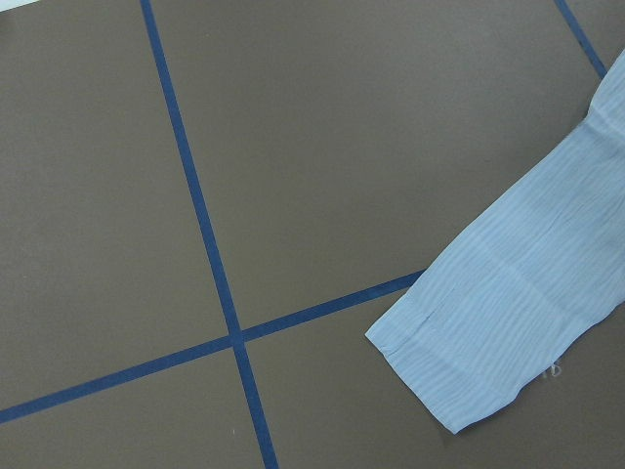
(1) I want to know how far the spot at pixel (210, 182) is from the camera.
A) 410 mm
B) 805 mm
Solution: A)
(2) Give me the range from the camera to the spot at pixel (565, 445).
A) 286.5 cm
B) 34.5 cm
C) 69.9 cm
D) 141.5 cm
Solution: B)
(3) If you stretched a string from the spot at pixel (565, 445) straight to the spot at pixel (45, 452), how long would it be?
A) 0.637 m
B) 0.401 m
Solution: B)
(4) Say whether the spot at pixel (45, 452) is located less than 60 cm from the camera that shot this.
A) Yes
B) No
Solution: A)
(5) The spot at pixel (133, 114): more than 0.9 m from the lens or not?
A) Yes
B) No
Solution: B)
